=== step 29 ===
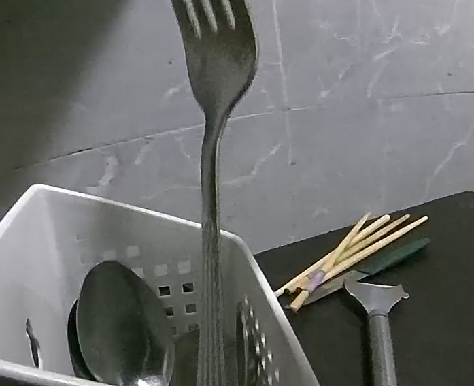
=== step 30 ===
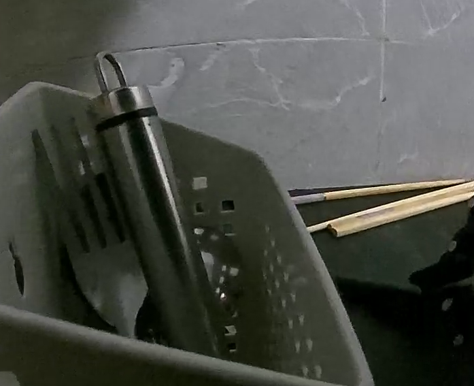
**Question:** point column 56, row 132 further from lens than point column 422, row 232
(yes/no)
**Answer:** no

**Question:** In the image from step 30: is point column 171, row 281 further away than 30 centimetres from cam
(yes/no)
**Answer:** no

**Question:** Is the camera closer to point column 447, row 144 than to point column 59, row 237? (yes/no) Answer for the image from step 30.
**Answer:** no

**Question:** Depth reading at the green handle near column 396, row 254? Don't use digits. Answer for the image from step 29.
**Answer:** forty-eight centimetres

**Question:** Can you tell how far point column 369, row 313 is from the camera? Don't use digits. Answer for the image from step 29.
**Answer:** thirty-seven centimetres

